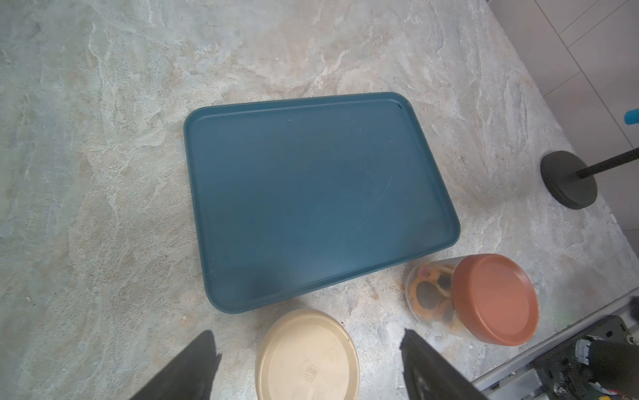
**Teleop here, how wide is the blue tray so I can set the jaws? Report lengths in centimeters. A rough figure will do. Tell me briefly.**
Just about 27 centimetres.

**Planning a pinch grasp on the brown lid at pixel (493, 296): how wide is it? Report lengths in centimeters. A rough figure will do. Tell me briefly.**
9 centimetres or so.

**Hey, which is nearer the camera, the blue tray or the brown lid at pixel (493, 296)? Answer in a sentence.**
The closer one is the brown lid.

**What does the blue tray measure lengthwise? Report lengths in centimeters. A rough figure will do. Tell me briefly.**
Around 38 centimetres, longest side.

